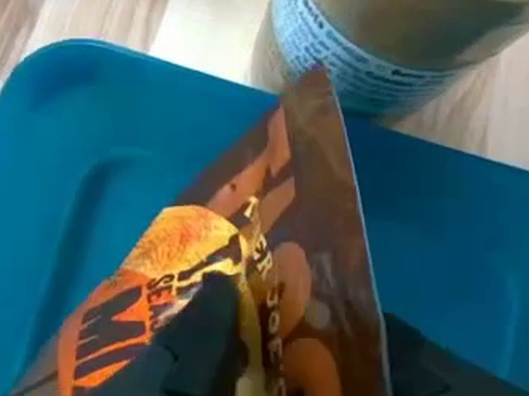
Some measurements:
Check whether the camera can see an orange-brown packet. Yes
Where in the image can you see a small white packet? Not in this picture
